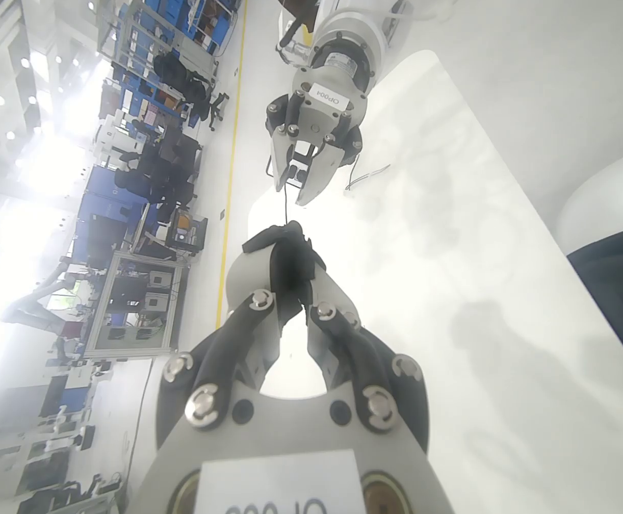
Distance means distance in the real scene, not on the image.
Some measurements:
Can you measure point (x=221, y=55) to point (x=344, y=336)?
roughly 7.34 meters
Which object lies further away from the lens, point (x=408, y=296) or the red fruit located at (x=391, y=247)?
I can't tell, because I don't see any red fruit.
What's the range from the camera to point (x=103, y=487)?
roughly 3.06 meters
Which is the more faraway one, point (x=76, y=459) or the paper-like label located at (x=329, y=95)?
point (x=76, y=459)
